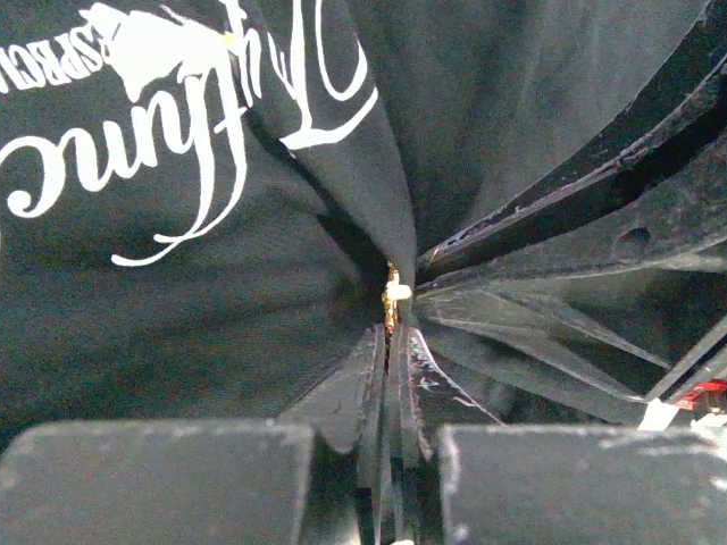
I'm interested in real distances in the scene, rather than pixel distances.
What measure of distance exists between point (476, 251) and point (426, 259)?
0.02m

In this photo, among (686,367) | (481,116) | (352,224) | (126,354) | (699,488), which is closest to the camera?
(699,488)

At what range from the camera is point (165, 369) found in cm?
14.8

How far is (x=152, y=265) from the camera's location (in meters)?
0.15

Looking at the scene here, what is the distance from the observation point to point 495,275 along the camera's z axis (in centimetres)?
14.1

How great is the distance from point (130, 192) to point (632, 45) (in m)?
0.23

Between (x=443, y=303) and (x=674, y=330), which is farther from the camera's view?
(x=443, y=303)

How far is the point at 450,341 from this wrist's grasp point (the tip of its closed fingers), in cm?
4.4

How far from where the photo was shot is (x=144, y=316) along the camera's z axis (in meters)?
0.15

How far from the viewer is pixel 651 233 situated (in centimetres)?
10.2

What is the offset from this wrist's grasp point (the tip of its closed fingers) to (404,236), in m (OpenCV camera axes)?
(0.005, -0.032, 0.018)

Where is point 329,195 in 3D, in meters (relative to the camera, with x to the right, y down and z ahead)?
(-0.011, -0.026, 0.167)

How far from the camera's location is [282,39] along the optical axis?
0.16 metres

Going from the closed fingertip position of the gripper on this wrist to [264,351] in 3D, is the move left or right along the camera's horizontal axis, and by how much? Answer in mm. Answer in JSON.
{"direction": "left", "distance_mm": 41}

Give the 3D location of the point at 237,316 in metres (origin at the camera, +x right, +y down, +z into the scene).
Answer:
(-0.039, 0.014, 0.157)

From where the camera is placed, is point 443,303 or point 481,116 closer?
point 443,303

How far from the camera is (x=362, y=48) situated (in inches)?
6.74

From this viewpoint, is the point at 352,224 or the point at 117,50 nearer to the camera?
the point at 117,50

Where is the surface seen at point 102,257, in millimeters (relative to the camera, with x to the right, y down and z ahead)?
(-72, -4, 142)

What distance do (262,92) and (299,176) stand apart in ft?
0.09

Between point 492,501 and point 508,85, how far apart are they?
7.91 inches

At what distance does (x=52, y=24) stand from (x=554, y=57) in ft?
0.61

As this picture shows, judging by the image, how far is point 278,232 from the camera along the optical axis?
0.16 m

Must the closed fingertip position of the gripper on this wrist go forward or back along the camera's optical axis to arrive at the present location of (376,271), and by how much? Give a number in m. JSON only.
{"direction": "forward", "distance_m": 0.028}

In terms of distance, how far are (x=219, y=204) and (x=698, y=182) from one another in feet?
0.42

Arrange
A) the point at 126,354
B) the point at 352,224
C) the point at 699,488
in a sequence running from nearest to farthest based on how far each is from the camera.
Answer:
the point at 699,488 → the point at 126,354 → the point at 352,224

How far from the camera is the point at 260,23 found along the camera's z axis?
15.6 cm
